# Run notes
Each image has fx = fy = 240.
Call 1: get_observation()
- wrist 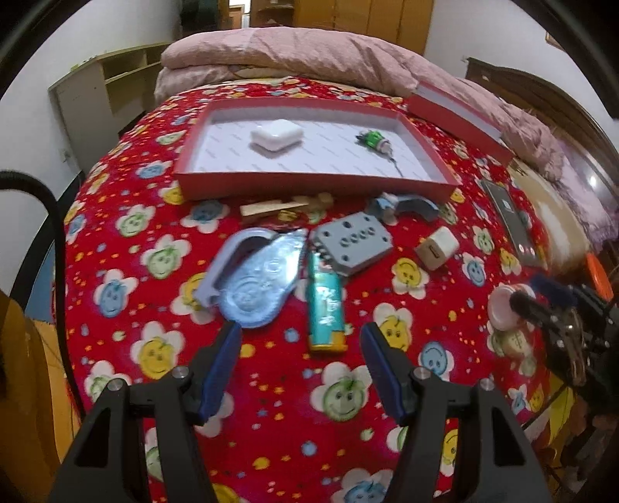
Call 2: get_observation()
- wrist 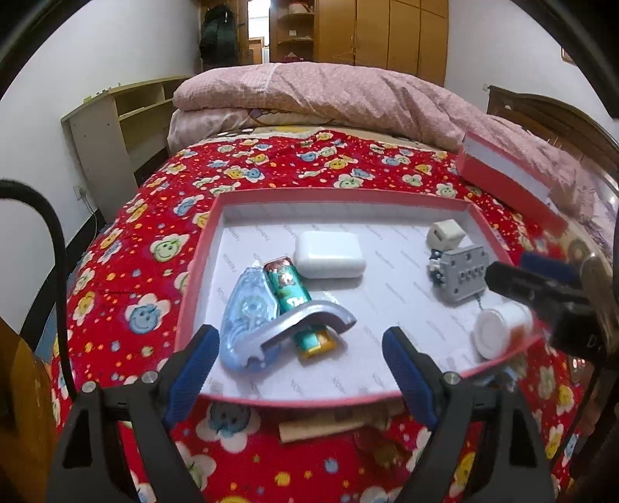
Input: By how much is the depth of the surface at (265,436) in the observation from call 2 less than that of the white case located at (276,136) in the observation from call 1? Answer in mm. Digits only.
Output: 106
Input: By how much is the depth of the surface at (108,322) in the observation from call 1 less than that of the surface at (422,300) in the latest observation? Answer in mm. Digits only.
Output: 45
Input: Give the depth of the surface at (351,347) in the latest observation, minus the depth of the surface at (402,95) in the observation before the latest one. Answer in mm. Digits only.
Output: -444
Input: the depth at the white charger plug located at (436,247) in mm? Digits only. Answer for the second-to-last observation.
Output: 167
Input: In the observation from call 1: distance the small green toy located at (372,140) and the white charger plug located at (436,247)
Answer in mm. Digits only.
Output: 163
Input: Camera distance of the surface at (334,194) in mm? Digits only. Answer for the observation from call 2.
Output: 214
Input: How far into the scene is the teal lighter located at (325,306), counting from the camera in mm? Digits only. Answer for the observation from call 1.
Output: 148
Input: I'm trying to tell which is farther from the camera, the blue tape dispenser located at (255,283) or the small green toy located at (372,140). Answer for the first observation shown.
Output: small green toy
